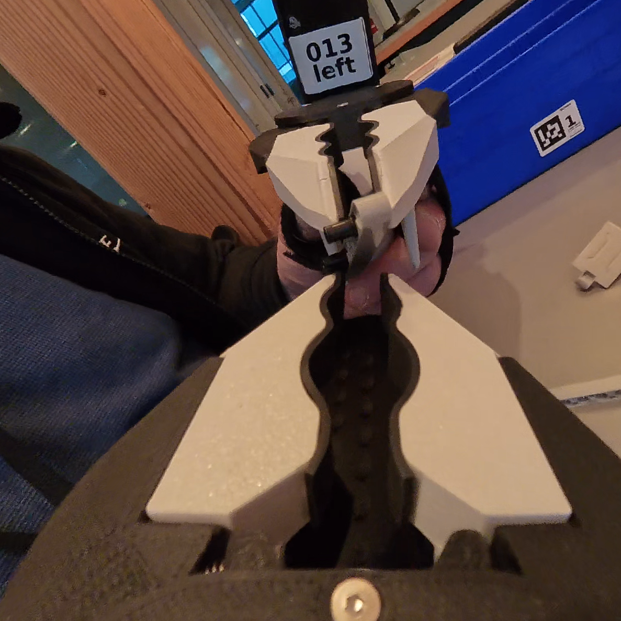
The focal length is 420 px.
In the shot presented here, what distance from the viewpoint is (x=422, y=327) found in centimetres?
10.1

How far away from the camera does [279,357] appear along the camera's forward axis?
0.311 feet

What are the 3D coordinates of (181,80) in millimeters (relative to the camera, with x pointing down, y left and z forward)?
(-340, 184, 661)

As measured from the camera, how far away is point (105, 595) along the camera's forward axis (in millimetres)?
57

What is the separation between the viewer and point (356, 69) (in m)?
0.228

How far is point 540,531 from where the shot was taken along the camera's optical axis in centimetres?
5.7

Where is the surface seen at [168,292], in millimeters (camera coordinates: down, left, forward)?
(-14, 110, 359)

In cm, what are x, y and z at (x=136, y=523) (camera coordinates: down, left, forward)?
(3.1, 2.5, 6.5)

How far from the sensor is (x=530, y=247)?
30.3 cm

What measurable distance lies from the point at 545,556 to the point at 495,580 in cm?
1.1

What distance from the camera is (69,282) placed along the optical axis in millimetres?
320

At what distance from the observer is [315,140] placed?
6.35 inches

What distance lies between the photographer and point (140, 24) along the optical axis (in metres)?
0.636
